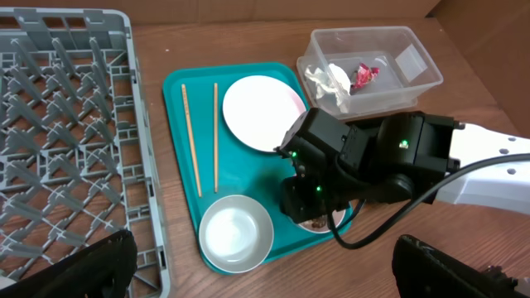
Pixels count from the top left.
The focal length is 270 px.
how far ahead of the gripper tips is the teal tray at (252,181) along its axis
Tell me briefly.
Roughly 36.8 centimetres ahead of the tips.
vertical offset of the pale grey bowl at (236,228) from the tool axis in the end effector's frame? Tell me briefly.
Shift 25.8 centimetres down.
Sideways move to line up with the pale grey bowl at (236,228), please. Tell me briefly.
5.1 centimetres to the left, approximately.
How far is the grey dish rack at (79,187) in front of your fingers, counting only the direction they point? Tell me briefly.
Something like 28.5 centimetres.
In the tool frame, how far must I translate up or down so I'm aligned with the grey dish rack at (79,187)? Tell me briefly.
Move the gripper 17.0 centimetres down.
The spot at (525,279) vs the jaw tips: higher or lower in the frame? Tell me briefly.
The spot at (525,279) is lower in the frame.
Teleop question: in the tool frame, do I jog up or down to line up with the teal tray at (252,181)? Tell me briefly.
Shift down.
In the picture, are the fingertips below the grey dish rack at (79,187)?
Yes.
